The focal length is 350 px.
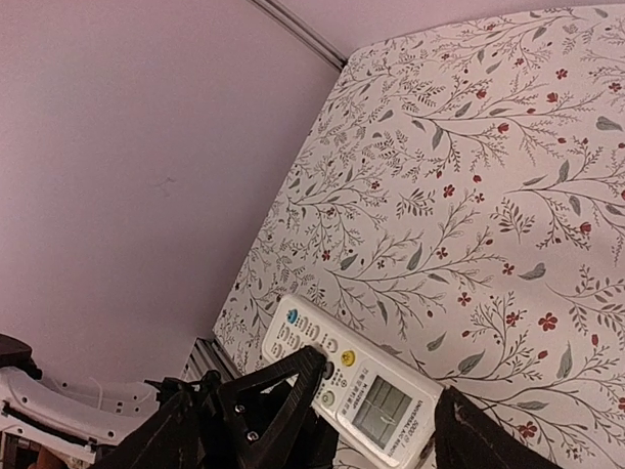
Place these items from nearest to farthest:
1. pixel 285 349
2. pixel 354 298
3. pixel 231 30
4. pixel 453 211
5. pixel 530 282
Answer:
pixel 285 349 → pixel 530 282 → pixel 453 211 → pixel 354 298 → pixel 231 30

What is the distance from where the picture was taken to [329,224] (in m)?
0.543

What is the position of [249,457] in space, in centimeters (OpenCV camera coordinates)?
(-3.5, 12.5, 16.6)

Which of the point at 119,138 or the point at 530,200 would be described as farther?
the point at 119,138

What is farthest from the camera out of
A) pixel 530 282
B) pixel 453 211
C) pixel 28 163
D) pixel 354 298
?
pixel 28 163

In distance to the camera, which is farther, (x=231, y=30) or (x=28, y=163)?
(x=231, y=30)

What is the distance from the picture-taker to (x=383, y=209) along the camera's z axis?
1.539ft

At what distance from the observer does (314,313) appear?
0.653ft

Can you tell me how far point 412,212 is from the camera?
0.428m

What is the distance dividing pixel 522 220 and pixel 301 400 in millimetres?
277

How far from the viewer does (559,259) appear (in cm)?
26.6

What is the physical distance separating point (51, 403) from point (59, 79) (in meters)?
0.555

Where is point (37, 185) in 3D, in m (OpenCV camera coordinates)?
(-0.510, -0.088, 0.504)

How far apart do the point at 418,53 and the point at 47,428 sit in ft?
2.422

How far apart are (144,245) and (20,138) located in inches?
12.98

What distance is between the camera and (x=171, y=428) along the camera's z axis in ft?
0.246

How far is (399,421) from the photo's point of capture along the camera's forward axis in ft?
0.447

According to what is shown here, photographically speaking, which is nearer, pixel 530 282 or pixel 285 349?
pixel 285 349

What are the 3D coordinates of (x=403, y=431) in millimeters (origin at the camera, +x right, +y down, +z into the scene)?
(40, 86, 133)

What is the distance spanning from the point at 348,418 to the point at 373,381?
0.024m

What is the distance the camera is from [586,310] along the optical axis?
0.754ft

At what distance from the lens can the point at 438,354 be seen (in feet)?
1.068

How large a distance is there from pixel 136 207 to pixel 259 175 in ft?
0.891
